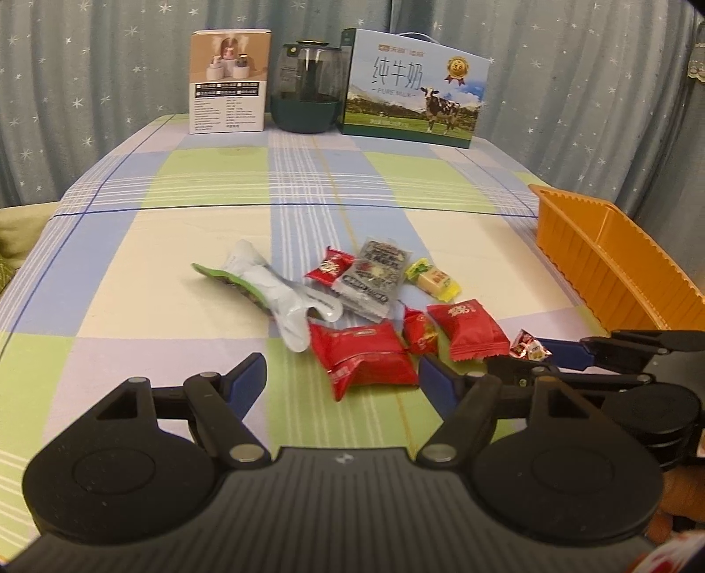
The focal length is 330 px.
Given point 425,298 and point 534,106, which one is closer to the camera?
point 425,298

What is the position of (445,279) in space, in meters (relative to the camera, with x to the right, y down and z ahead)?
(0.084, 0.001, 0.262)

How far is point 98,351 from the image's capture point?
17.3 cm

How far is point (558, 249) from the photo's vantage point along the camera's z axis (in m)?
0.314

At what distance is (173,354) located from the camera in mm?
186

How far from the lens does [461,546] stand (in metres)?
0.035

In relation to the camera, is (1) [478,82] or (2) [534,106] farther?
(2) [534,106]

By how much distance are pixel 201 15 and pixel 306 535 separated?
2.716 ft

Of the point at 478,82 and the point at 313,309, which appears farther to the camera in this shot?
the point at 478,82

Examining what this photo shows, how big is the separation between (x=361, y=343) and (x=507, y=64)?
893 mm

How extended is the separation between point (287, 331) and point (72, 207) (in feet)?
1.079

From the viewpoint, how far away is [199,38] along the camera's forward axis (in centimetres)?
38.5

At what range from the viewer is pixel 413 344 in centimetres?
19.1

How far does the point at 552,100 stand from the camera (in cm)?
77.6

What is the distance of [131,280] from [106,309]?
1.38 inches

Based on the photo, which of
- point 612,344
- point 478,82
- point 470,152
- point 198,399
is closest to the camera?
point 198,399

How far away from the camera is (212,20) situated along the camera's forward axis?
518 millimetres

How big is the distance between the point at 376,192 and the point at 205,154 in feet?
0.832

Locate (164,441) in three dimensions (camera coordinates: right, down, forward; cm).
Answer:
(-3.9, 3.5, 5.7)

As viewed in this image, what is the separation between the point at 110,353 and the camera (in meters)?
0.174

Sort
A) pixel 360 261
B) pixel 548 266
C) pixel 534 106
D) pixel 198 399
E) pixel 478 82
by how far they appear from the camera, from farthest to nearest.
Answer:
1. pixel 534 106
2. pixel 478 82
3. pixel 548 266
4. pixel 360 261
5. pixel 198 399

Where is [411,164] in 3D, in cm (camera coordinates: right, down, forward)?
(10.4, -17.6, 47.8)

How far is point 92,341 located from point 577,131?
1.334 meters
